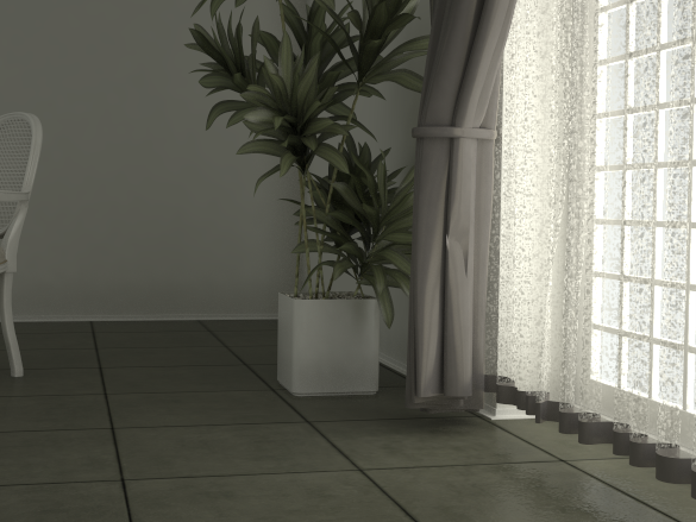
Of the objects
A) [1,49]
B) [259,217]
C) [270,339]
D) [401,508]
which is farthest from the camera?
[259,217]

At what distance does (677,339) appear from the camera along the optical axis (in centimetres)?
233

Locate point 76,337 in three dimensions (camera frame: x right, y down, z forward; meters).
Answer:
(-1.39, 0.39, 5.34)

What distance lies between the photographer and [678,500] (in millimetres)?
2577

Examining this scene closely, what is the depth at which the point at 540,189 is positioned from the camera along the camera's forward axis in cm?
304

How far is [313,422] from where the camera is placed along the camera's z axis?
11.1 feet

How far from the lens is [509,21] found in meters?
3.04

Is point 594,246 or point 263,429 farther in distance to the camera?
point 263,429

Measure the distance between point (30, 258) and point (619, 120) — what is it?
13.6 ft

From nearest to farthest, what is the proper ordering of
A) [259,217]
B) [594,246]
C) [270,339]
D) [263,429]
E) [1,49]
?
[594,246] → [263,429] → [270,339] → [1,49] → [259,217]

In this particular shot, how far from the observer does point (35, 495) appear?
8.13 ft

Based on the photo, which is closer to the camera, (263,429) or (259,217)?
(263,429)

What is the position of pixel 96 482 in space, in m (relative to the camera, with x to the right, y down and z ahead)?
(-0.62, 0.55, 2.61)

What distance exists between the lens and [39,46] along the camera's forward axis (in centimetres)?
592

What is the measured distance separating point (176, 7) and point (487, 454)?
3.98 metres

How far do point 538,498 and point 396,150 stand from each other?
228cm

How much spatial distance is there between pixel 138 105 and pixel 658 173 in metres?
4.19

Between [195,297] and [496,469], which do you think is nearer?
[496,469]

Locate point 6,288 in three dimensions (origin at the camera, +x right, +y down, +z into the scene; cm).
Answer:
(-134, 11, 408)

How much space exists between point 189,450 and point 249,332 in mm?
2720

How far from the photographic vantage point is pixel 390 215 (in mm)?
3768

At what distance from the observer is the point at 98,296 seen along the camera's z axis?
6.09 meters

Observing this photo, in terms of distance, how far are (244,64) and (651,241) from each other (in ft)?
6.34
